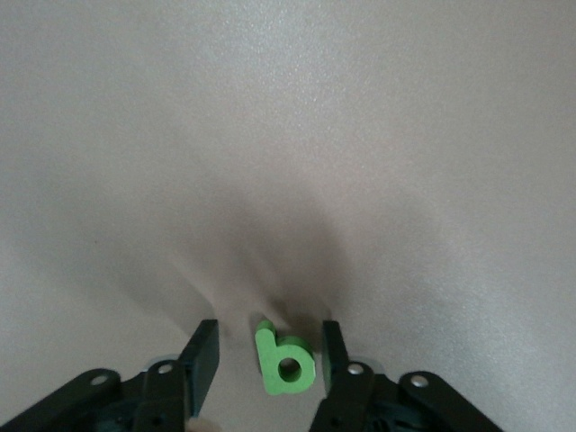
Question: Which is further off, the surface at x=107, y=284 or the surface at x=473, y=31?
Answer: My answer is the surface at x=107, y=284.

Question: I want to know how far the surface at x=325, y=201 is from the camera.
Answer: I'd estimate 149 millimeters.

Question: Between the surface at x=325, y=201 and the surface at x=473, y=31, how far is it?
Answer: ~88 millimeters

Question: I'm wondering how far the surface at x=95, y=159 is from the surface at x=107, y=284.
Answer: Best guess: 57 millimeters.

Question: Where along the depth axis is the surface at x=95, y=159, counting from the camera?
Answer: The depth is 151 millimeters.

Question: Between the surface at x=132, y=199 and the surface at x=99, y=74, what's the distance?
Answer: Close to 54 millimeters.

Question: What depth would a depth sensor at the camera report for the surface at x=99, y=74?
Answer: 145 millimeters from the camera.

Question: How far away from the viewer does the surface at x=486, y=223 sit?
Answer: It's about 148 millimeters away.

